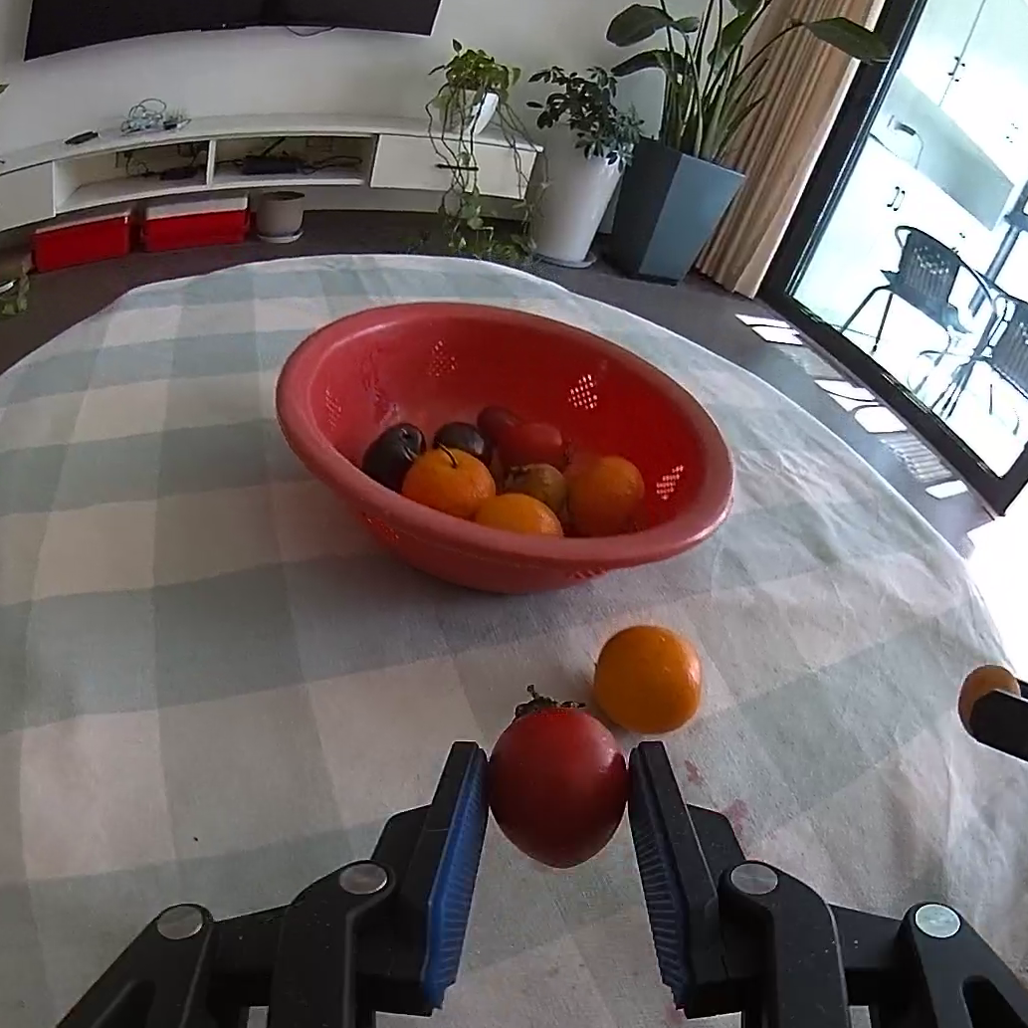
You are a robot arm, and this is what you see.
- How wide do my fingers need to spread to hold the small red cherry tomato at 555,774? (Unit: mm) A rough figure will do. Number only.
= 29
- Give me the depth of the orange at 650,671. (Unit: mm) A rough figure will do. Number only.
= 203
- Measure how far the red plastic bowl at 428,365 and the small red cherry tomato at 555,774 are from each other. (Unit: mm) A rough figure will do. Number only.
= 255
- Which is closer to the camera if you compare the red plastic bowl at 428,365 and the small red cherry tomato at 555,774?
= small red cherry tomato
